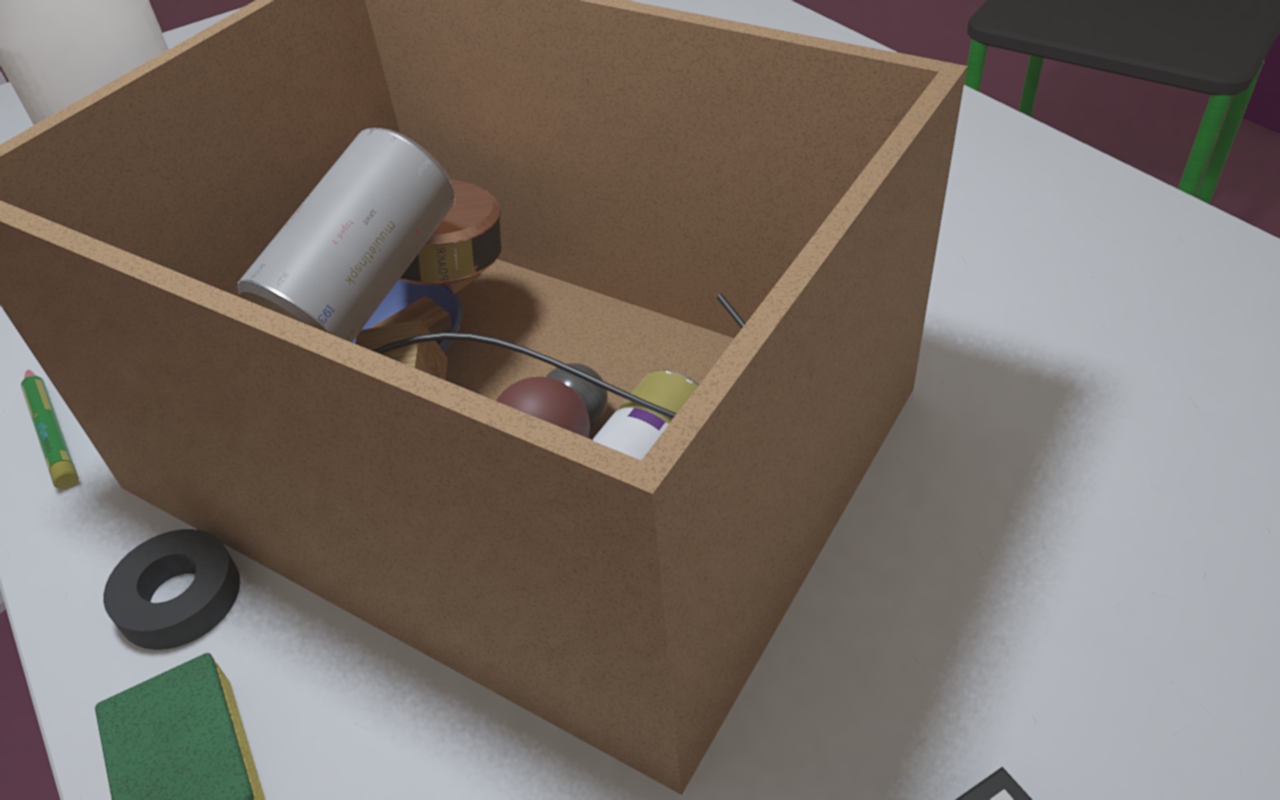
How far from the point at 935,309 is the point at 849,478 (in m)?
0.19

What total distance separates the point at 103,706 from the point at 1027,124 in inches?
30.83

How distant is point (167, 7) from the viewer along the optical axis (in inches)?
122.28

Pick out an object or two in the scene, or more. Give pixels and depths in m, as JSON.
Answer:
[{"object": "can", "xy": [353, 235], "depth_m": 0.550}]

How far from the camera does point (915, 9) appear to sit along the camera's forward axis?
108.37 inches

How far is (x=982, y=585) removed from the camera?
1.796 ft

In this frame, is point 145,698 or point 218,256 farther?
point 218,256

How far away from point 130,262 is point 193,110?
0.19 metres

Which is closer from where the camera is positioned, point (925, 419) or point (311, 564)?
point (311, 564)

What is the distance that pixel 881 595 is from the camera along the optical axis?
1.796 feet

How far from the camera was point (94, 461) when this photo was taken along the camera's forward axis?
0.66 m

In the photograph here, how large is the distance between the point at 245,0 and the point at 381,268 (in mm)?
2972

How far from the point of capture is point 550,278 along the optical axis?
29.67 inches

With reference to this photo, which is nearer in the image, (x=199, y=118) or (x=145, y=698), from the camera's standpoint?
(x=145, y=698)

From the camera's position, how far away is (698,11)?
3.445ft

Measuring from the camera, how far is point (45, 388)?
69.7 cm

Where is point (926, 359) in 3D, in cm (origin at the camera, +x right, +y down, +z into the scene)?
(18.7, -2.6, 67.1)

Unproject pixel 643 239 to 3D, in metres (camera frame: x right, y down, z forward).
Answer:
(0.002, -0.106, 0.678)
